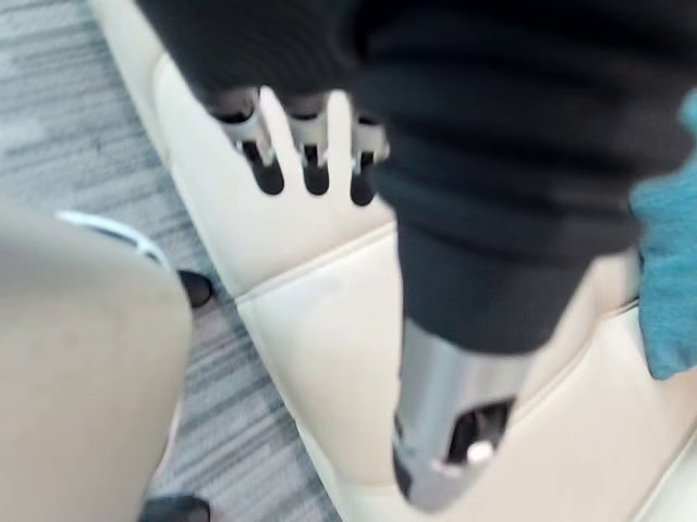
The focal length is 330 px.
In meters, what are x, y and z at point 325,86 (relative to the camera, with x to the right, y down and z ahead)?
(-0.006, -0.036, 0.064)

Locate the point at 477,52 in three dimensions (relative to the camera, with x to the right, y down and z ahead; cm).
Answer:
(1.3, -2.4, 3.7)

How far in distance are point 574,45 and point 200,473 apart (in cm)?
74.8

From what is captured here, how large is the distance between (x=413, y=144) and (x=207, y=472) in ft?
2.383

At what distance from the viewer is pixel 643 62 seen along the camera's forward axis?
3.7 cm

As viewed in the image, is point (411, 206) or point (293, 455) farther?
point (293, 455)

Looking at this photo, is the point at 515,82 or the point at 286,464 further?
the point at 286,464

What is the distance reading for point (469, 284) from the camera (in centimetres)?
5.2

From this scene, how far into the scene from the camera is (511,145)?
0.044 metres

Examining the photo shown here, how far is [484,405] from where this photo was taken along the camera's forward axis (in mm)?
62

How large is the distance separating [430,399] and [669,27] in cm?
6.3

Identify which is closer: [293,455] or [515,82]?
[515,82]

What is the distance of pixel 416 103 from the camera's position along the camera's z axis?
0.047 metres

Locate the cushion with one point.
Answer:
(667, 273)

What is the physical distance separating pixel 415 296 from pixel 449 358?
0.013 m

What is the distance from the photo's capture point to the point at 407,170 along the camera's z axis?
5.2cm

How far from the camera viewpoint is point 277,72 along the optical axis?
0.209 feet

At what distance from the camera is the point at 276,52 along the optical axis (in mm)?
59
